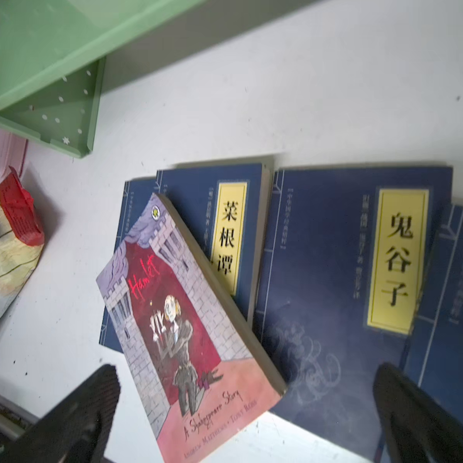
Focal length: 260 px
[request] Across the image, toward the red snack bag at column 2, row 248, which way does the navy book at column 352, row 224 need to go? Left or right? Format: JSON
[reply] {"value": "left"}
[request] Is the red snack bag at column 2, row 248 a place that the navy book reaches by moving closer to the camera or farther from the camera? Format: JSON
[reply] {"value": "farther"}
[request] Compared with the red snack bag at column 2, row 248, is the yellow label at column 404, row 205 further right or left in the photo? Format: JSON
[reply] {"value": "right"}
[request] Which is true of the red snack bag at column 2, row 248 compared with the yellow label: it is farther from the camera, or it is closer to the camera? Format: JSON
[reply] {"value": "farther"}
